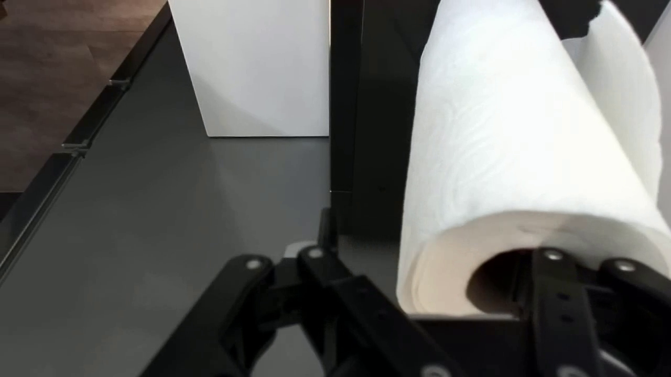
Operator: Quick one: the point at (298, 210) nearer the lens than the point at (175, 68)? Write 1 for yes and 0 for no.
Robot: 1
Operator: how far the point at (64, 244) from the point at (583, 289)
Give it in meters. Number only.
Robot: 0.736
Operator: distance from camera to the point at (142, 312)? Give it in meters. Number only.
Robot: 0.545
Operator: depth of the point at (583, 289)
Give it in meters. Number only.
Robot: 0.097
